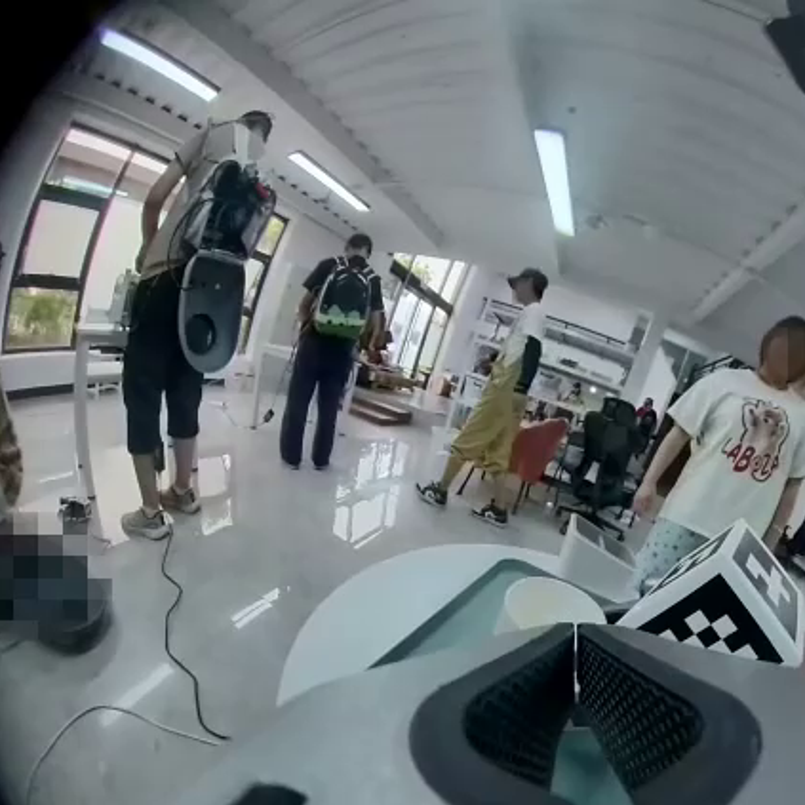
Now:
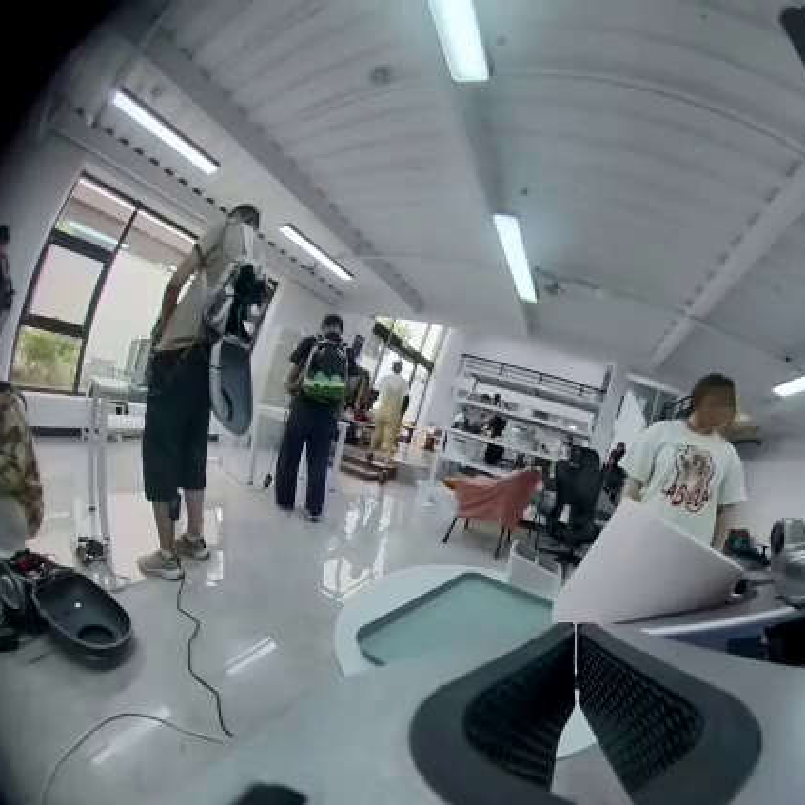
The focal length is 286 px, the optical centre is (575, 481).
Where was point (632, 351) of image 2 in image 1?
[673, 301]
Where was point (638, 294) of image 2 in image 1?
[689, 237]
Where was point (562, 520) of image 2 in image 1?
[589, 478]
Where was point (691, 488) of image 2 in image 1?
[760, 451]
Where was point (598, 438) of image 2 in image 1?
[629, 392]
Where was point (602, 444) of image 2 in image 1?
[634, 399]
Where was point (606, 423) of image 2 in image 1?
[638, 377]
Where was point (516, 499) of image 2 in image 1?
[539, 452]
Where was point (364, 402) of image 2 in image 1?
[379, 344]
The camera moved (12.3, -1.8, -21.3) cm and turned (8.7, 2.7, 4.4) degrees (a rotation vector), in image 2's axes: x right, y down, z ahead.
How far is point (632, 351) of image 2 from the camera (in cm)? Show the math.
In image 1: (673, 301)
Lens distortion: too large to triangulate
Depth: about 386.0 cm
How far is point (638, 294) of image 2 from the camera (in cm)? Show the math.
In image 1: (689, 237)
Lens distortion: too large to triangulate
Depth: about 255.4 cm
